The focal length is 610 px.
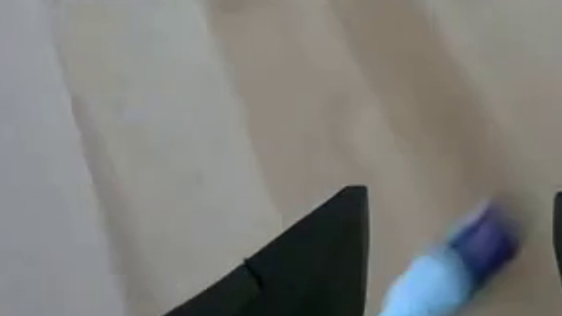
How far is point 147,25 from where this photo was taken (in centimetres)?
21.1

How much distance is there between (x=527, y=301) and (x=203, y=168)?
0.105 meters

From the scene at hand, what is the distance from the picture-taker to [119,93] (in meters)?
0.201

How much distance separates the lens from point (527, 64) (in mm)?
208

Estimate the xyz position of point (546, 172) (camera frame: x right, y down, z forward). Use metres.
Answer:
(0.088, 0.005, 0.192)

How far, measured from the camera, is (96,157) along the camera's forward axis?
7.61 inches

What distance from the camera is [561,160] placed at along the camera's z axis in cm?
19.4

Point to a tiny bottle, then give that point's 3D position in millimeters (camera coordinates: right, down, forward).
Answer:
(442,271), at (44, 31, 165)

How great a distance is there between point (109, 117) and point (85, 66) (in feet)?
0.065

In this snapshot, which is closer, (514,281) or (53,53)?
(514,281)

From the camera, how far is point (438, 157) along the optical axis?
0.194 m

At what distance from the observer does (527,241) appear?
0.183 meters

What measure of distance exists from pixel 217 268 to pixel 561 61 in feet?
0.458

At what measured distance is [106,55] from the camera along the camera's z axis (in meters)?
0.206

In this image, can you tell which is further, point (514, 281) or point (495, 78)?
point (495, 78)

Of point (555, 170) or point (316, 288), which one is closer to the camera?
point (316, 288)

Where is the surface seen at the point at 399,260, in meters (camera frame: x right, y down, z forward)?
(0.036, 0.031, 0.182)

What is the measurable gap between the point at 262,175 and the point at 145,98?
0.144 ft
